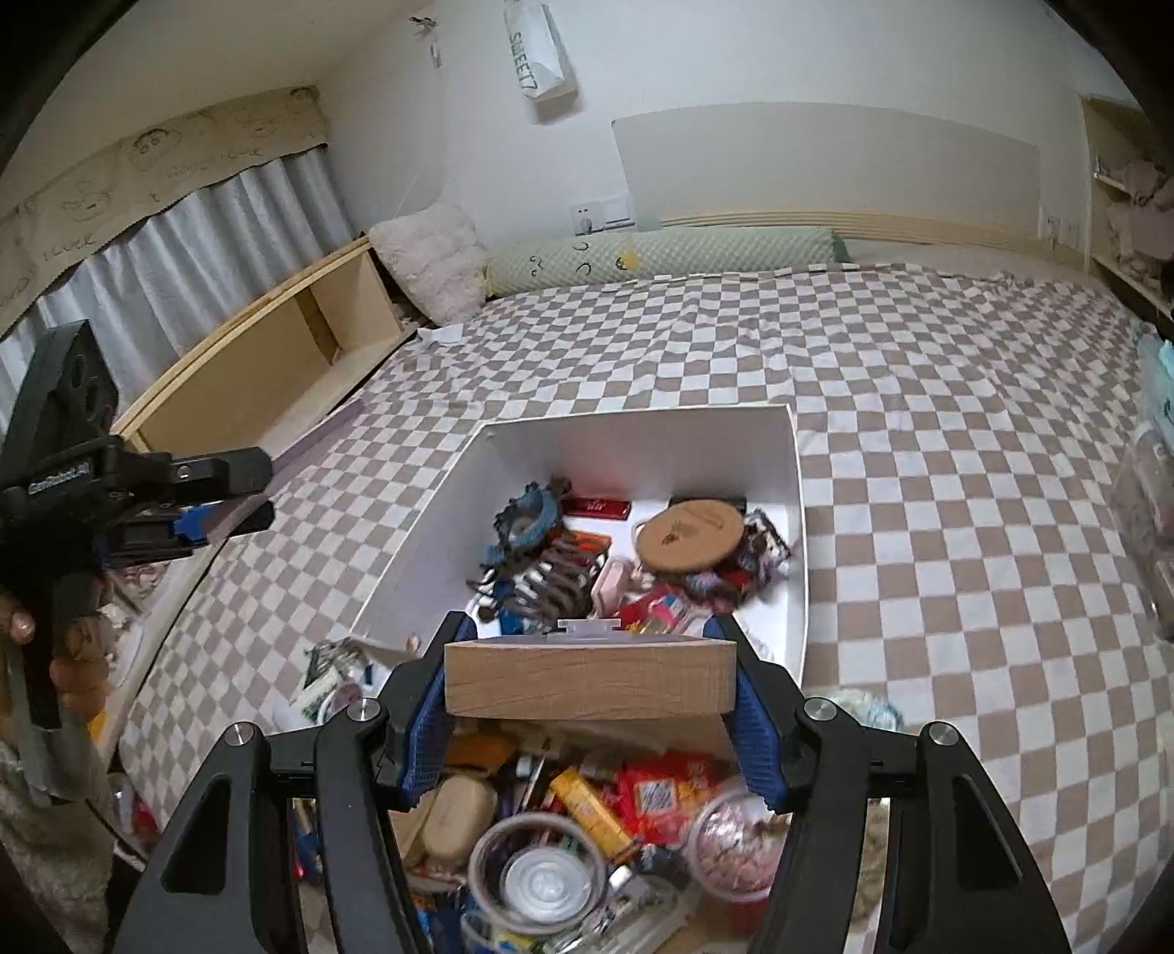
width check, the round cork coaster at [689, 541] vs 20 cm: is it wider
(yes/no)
no

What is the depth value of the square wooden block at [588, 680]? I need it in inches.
3.6 in

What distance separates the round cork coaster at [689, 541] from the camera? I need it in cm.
38.5 cm

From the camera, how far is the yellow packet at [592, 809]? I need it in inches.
10.0 in

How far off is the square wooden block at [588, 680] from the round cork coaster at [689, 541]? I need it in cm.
30.6 cm

